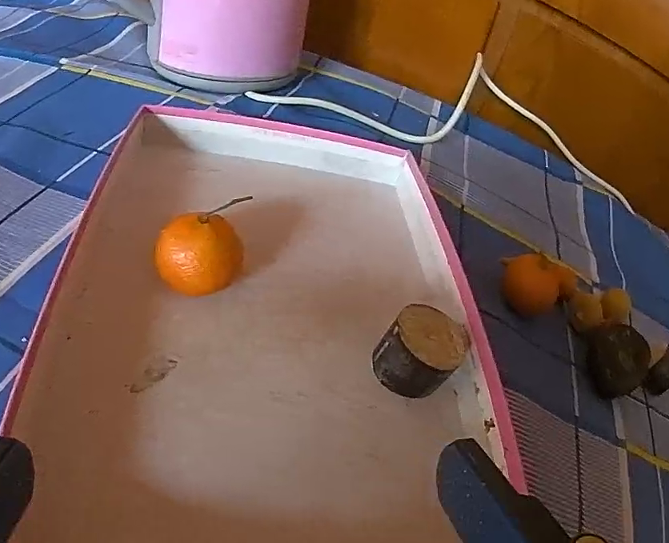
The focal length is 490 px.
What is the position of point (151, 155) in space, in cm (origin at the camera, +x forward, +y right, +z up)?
(29.2, -11.4, 7.6)

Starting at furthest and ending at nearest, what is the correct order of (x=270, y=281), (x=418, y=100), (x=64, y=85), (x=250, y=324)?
1. (x=418, y=100)
2. (x=64, y=85)
3. (x=270, y=281)
4. (x=250, y=324)

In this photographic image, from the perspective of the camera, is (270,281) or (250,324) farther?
(270,281)

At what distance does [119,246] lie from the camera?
23.0 centimetres

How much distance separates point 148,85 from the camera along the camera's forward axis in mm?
380

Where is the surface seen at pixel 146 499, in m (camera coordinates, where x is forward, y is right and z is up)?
(0.148, -0.063, -0.080)

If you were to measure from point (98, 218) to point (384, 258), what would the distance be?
0.158 metres

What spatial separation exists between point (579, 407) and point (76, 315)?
276mm

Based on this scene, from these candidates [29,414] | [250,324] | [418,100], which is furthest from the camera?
[418,100]

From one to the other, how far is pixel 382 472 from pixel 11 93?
400 millimetres

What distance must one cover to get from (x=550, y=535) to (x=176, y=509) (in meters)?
0.126

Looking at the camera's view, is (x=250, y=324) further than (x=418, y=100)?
No

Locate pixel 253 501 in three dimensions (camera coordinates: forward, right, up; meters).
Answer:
(0.161, -0.027, -0.083)

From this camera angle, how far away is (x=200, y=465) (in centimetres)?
16.5

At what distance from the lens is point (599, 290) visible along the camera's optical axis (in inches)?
14.31

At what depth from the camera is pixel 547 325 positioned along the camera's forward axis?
0.304m

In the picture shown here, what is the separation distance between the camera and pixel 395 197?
33.4 cm

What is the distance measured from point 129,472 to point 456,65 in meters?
0.521

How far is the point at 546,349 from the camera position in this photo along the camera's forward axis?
0.935 feet

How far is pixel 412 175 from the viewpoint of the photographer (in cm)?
31.8

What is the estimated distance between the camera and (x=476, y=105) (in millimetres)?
533

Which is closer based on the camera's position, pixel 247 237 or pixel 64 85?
pixel 247 237

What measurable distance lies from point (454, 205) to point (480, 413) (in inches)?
7.77
